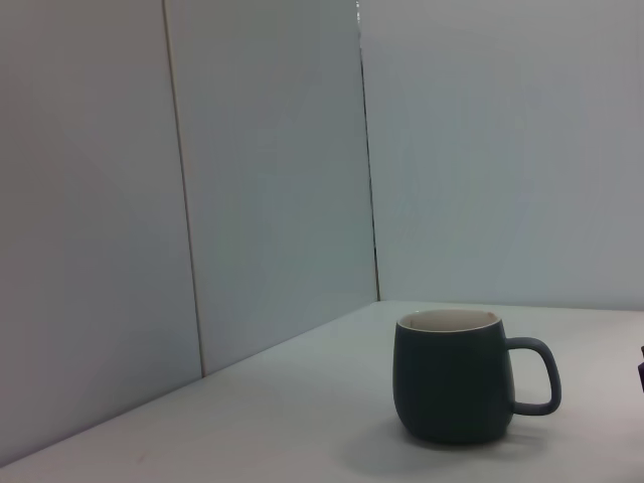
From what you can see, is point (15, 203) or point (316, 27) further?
point (316, 27)

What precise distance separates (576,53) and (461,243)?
0.974 feet

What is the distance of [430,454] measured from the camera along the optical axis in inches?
17.59

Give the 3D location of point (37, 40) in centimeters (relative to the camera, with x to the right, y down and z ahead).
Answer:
(-23.4, -17.2, 52.1)

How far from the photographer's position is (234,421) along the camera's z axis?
548 millimetres

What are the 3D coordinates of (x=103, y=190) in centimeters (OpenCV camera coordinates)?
(-19.8, -5.0, 57.5)

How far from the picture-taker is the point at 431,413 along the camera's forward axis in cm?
45.7

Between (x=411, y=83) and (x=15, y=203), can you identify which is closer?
(x=15, y=203)

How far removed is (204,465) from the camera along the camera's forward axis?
1.536 ft

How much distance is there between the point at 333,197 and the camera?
90.1cm

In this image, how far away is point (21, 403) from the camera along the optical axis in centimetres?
51.4

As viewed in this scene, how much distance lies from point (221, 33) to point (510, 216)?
46.3cm

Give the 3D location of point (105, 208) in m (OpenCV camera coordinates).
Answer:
(-0.196, -0.033, 0.576)

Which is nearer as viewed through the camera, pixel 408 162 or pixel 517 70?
pixel 517 70

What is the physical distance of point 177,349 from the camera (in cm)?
65.2

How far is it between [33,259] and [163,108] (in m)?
0.206

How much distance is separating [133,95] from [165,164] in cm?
7.5

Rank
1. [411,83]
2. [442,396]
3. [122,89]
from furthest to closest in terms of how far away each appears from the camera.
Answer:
[411,83] > [122,89] > [442,396]

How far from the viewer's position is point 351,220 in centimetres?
94.4

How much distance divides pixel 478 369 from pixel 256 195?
1.285 feet

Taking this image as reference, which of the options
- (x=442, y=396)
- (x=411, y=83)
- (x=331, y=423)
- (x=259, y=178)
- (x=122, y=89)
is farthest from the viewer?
(x=411, y=83)

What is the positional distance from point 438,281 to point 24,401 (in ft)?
2.033

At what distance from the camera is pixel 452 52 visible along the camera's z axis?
878 mm
